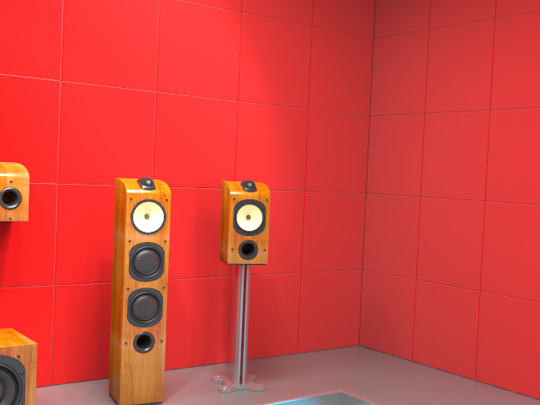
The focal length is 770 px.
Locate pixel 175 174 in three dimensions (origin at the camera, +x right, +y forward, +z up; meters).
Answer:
(-0.51, 4.23, 0.15)

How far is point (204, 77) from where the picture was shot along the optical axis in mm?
4294

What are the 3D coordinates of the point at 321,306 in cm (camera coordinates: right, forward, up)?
(33, 484, -65)

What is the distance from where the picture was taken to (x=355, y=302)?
500cm

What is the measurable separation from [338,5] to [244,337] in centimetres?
216

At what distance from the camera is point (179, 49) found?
13.8 ft

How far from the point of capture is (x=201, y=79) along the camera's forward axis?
429 cm

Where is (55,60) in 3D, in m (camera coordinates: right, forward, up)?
(-1.03, 3.84, 0.68)

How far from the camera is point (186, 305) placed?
4.31 meters

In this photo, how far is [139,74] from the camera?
13.4 feet

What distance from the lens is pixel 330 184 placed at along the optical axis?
15.8 ft

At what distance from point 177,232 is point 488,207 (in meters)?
1.70

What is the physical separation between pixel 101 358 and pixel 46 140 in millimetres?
1140

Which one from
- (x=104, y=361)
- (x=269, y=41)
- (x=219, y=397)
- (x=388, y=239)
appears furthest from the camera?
(x=388, y=239)

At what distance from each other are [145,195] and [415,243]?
180cm

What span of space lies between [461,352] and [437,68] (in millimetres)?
1653

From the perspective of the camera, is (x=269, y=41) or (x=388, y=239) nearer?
(x=269, y=41)

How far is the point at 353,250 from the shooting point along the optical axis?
16.3ft

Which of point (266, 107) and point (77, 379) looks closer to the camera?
point (77, 379)

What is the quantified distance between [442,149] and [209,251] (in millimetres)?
1463

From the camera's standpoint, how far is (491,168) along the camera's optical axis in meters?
4.13

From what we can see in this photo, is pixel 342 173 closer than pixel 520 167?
No

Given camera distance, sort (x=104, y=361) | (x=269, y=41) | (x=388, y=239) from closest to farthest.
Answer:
(x=104, y=361), (x=269, y=41), (x=388, y=239)
